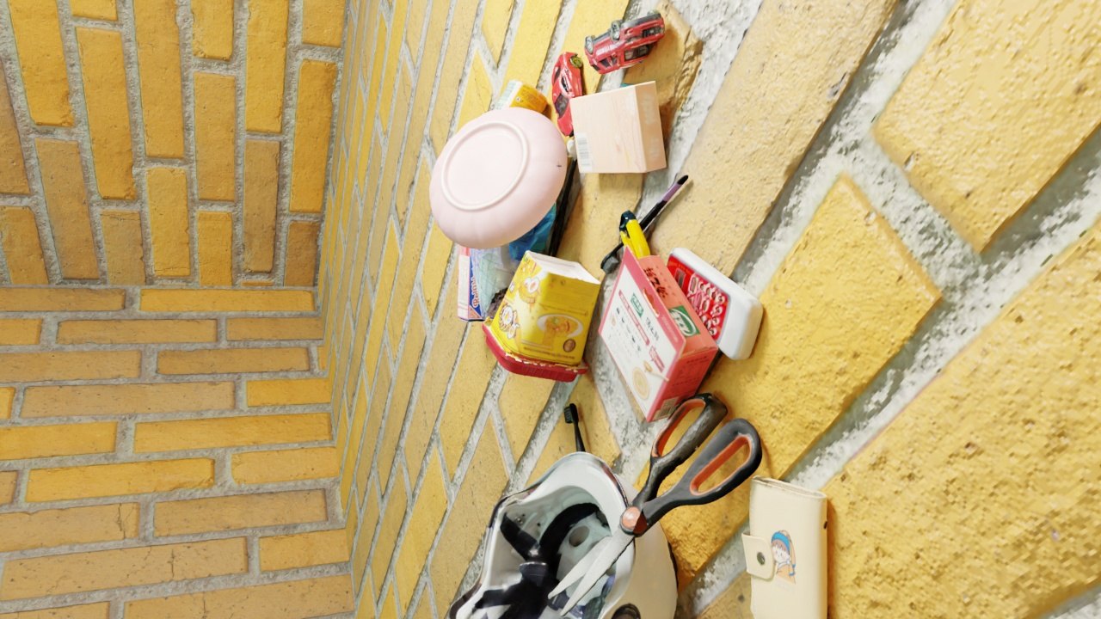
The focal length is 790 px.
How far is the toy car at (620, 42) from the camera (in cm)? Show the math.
Edge pixels: (585, 54), (664, 31)
Actual span across the line of sight ≈ 8.3 cm
Span in pixels = √((664 - 585)² + (54 - 31)²) = 82 px
Depth = focal length × actual span / span in pixels = 790 × 8.3 / 82 = 80.0 cm
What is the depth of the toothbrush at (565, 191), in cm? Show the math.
Edge pixels: (574, 138), (550, 256)
Actual span across the line of sight ≈ 15.1 cm
Span in pixels = √((574 - 550)² + (256 - 138)²) = 120 px
Depth = focal length × actual span / span in pixels = 790 × 15.1 / 120 = 99.4 cm
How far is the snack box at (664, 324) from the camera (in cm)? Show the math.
Edge pixels: (621, 260), (695, 394)
Actual span across the line of sight ≈ 13.7 cm
Span in pixels = √((695 - 621)² + (394 - 260)²) = 153 px
Depth = focal length × actual span / span in pixels = 790 × 13.7 / 153 = 70.7 cm
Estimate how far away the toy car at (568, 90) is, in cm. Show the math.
Edge pixels: (570, 52), (565, 136)
Actual span across the line of sight ≈ 10.2 cm
Span in pixels = √((570 - 565)² + (136 - 52)²) = 84 px
Depth = focal length × actual span / span in pixels = 790 × 10.2 / 84 = 95.9 cm
